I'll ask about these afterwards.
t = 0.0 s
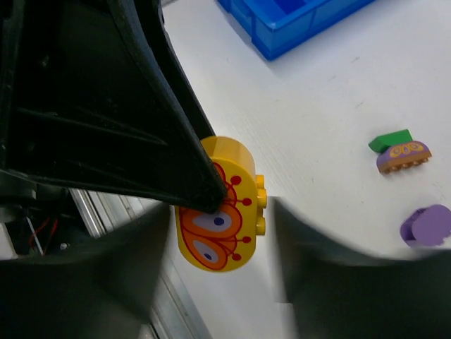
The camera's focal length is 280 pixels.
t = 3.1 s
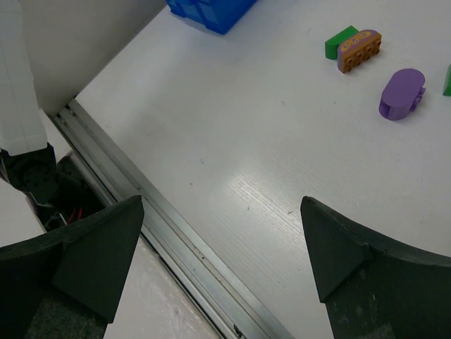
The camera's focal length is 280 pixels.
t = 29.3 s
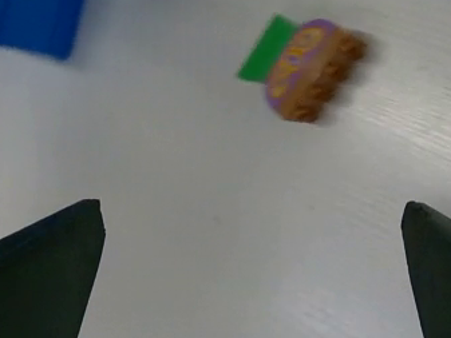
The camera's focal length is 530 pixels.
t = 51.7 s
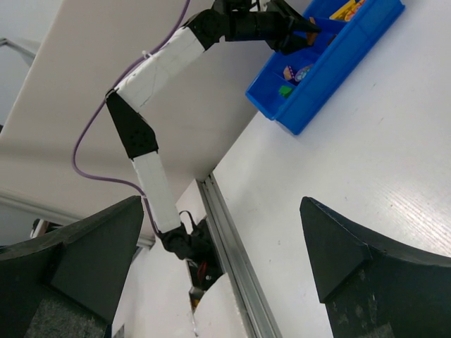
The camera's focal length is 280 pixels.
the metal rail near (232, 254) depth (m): 0.652
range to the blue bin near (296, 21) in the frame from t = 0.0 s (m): 0.424
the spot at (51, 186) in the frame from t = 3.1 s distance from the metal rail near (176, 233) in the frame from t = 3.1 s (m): 0.207
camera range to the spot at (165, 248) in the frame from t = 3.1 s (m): 0.410
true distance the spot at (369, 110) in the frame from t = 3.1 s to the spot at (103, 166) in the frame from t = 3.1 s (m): 0.465
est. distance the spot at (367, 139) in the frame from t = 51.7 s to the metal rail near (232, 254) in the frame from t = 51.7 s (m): 0.384
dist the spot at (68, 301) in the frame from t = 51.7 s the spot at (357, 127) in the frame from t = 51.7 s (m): 0.537
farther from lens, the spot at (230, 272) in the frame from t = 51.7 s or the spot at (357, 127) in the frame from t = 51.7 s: spot at (230, 272) in the frame from t = 51.7 s
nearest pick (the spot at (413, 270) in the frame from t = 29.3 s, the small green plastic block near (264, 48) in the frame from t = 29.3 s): spot at (413, 270) in the frame from t = 29.3 s
